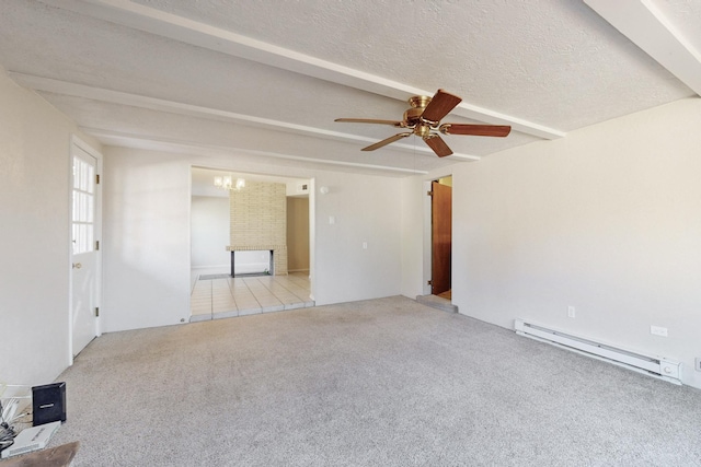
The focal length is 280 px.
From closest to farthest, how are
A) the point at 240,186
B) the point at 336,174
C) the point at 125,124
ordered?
the point at 125,124 → the point at 336,174 → the point at 240,186

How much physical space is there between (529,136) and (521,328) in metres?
2.33

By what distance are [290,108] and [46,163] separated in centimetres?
205

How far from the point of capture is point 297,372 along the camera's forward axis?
2.62 m

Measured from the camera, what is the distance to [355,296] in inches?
210

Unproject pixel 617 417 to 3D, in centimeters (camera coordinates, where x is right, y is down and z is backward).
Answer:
(187, 129, -198)

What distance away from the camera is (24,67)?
1.82m

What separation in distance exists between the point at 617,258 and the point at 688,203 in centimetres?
68

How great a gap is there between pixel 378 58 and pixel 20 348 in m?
3.13

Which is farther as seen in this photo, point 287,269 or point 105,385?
point 287,269

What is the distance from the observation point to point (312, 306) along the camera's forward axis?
489 centimetres

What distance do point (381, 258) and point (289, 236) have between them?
3735 mm

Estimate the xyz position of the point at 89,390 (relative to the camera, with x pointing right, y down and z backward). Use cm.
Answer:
(-213, 129, -230)

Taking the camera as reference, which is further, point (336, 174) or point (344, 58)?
point (336, 174)

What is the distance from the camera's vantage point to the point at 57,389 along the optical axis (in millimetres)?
1846

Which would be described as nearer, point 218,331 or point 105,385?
point 105,385

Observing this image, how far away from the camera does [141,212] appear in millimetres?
3801

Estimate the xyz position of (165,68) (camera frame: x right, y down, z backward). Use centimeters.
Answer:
(-121, -108, -185)

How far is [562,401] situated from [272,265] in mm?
6814

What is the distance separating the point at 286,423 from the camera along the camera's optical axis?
193 centimetres

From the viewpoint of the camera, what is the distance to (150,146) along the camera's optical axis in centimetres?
364

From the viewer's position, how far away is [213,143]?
345 cm

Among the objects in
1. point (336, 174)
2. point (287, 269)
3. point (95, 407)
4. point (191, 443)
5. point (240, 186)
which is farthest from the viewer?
point (287, 269)
